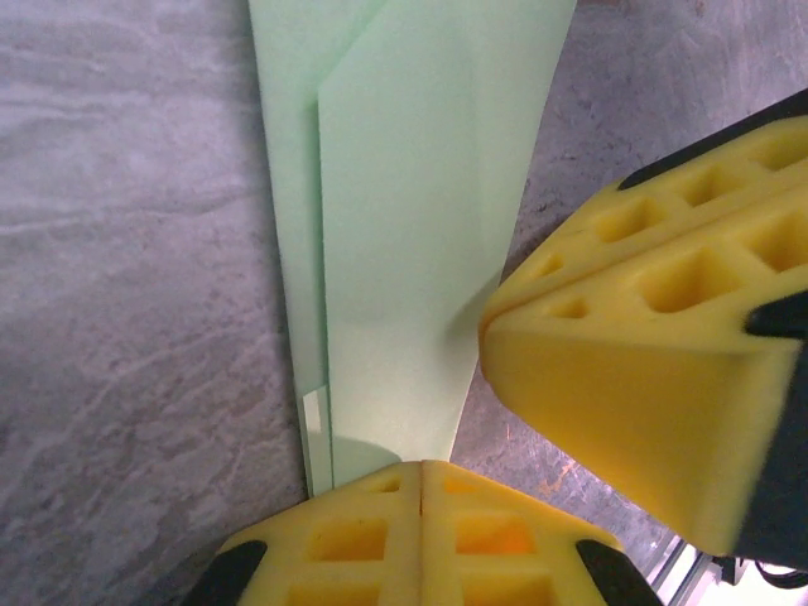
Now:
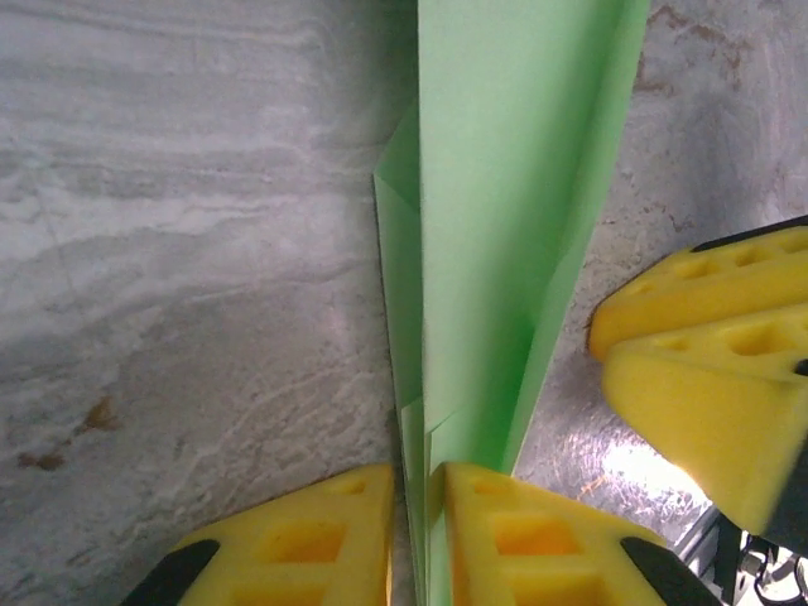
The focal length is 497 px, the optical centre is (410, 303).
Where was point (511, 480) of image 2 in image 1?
moved
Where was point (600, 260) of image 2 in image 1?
[561, 202]
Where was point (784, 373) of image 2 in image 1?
moved
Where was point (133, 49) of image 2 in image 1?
out of view
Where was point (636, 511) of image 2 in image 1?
hidden
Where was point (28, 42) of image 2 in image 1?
out of view
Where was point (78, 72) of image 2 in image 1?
out of view
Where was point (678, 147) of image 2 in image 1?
[641, 75]
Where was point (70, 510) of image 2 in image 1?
out of view
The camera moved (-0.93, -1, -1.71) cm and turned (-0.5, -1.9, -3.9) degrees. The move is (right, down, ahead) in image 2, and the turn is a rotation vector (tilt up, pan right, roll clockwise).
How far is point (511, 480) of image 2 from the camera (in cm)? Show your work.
Same point in image 1: it moved, so can't triangulate
Depth ≈ 8.1 cm
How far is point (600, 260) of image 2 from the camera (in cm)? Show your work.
Same point in image 1: (561, 202)
Lens distortion: small
With the camera's turn undone = (561, 202) rotated by (0.5, 1.9, 3.9) degrees = (586, 208)
Parallax in y = 208 − 260 = -52 px
Pixels from centre = 208 − 303 = -95 px
Depth = (focal length × move down − pixels from centre × move ahead) ÷ parallax = (497 × (-1) − (-95) × (-1.71)) ÷ (-52) = (-497 − 162.45) ÷ (-52) = -659.45 ÷ (-52) = 12.7 cm
